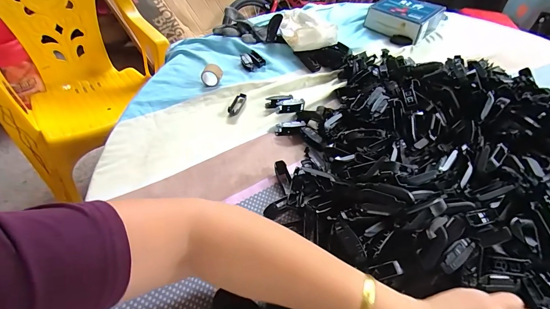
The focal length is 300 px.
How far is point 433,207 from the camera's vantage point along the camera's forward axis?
327mm

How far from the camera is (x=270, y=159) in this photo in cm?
43.8

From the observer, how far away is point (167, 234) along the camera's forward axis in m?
0.242

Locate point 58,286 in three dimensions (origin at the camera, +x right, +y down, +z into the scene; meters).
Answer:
(-0.138, 0.084, 0.192)

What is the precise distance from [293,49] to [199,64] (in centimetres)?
20.1

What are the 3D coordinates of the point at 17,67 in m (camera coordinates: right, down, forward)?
(-1.438, -0.485, 1.675)

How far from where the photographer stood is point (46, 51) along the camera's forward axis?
124.6 centimetres

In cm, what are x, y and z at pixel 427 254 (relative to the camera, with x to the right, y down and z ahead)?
(15.9, 10.4, 31.4)

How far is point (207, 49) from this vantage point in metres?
0.659

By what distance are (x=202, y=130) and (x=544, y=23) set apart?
102.24 inches

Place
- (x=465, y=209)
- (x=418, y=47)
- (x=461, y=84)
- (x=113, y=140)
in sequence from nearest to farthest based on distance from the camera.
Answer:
(x=465, y=209) < (x=113, y=140) < (x=461, y=84) < (x=418, y=47)

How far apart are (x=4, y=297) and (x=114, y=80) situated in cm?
137.7

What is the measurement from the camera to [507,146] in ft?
1.417

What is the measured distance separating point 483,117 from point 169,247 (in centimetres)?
49.2

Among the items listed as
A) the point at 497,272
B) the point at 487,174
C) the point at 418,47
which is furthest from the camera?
the point at 418,47

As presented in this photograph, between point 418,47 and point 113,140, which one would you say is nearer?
point 113,140

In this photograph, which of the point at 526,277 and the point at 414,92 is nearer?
the point at 526,277

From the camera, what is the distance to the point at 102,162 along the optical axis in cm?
42.3

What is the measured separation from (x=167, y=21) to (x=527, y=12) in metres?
2.444

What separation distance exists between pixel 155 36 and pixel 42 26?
0.491m

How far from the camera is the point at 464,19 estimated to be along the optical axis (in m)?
0.828

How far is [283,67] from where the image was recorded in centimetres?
62.4

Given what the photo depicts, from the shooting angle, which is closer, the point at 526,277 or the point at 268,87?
the point at 526,277
